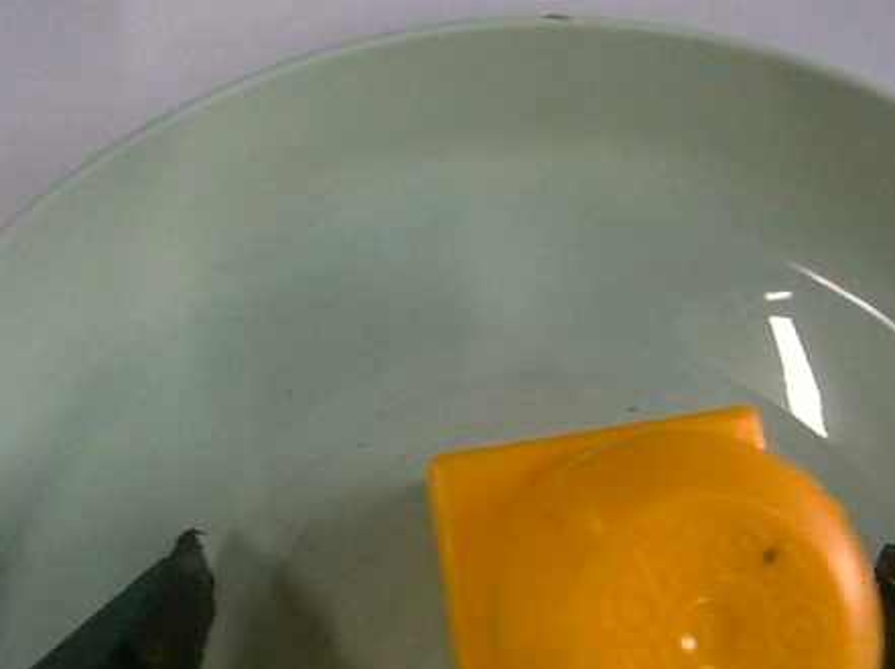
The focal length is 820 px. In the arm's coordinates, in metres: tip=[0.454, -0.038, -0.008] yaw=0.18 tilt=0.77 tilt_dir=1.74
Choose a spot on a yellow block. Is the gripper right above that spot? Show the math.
Yellow block: pixel (666, 611)
Where the gripper would land: (524, 591)
Error right in the picture ≈ 0.008 m
Error up in the picture ≈ -0.002 m
Picture right, in the arm's axes = (cos(yaw), sin(yaw)) = (cos(0.18), sin(0.18)) = (0.984, 0.179)
Picture up, in the arm's axes = (-sin(yaw), cos(yaw)) = (-0.179, 0.984)
Move = error right × picture right + error up × picture up = 0.008 × (0.984, 0.179) + (-0.002) × (-0.179, 0.984) = (0.008, -0.001) m
New position = tip + move = (0.454, -0.038) + (0.008, -0.001) = (0.462, -0.039) m
Distance to move = √(0.008² + (-0.001)²) = 0.008 m
Lined up (within 0.02 m)? 0.008 < 0.02, so yes
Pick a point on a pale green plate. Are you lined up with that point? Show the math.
Pale green plate: pixel (404, 248)
Where the gripper would land: (524, 591)
Error right in the picture ≈ -0.014 m
Error up in the picture ≈ 0.046 m
Picture right, in the arm's axes = (cos(yaw), sin(yaw)) = (cos(0.18), sin(0.18)) = (0.984, 0.179)
Picture up, in the arm's axes = (-sin(yaw), cos(yaw)) = (-0.179, 0.984)
Move = error right × picture right + error up × picture up = -0.014 × (0.984, 0.179) + 0.046 × (-0.179, 0.984) = (-0.022, 0.043) m
New position = tip + move = (0.454, -0.038) + (-0.022, 0.043) = (0.432, 0.005) m
Distance to move = √((-0.022)² + 0.043²) = 0.048 m
Lined up (within 0.02 m)? 0.048 ≥ 0.02, so no
